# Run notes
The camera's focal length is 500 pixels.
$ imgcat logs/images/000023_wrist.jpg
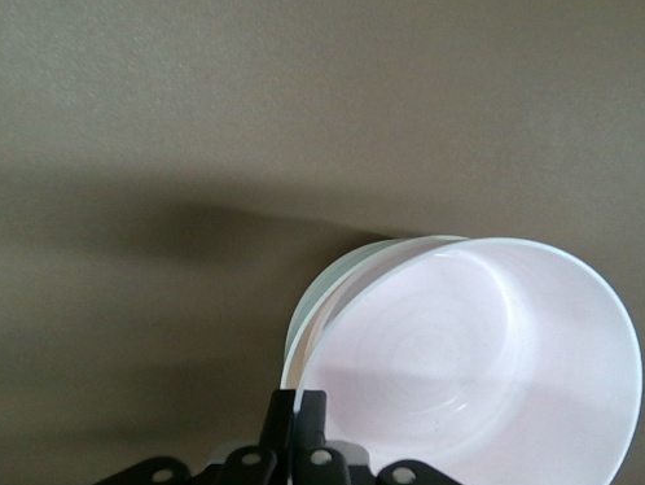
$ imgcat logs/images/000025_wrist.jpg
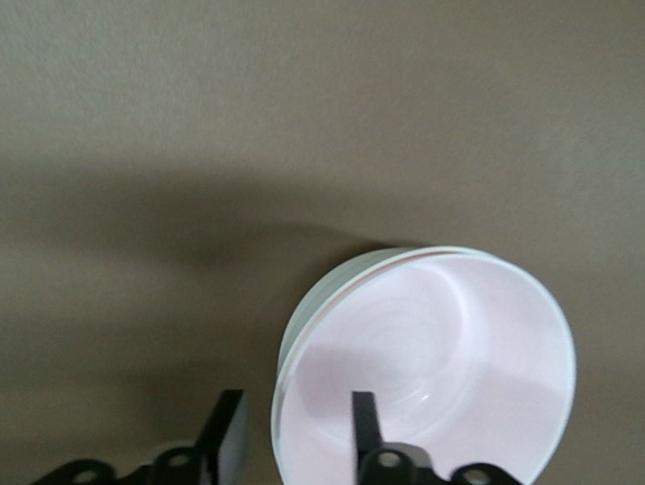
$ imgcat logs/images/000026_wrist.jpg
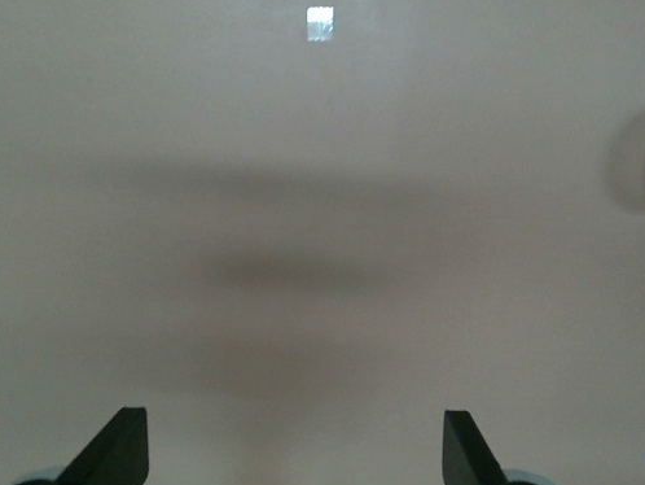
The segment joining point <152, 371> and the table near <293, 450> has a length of 20.6 cm.
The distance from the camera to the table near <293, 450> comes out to 65.3 cm.
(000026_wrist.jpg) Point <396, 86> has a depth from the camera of 51.1 cm.
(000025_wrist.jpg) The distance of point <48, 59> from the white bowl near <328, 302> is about 12.7 cm.
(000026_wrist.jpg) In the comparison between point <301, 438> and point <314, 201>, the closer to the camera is point <314, 201>.
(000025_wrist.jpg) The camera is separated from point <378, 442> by 12.9 cm.
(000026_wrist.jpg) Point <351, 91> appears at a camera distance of 51.2 cm.
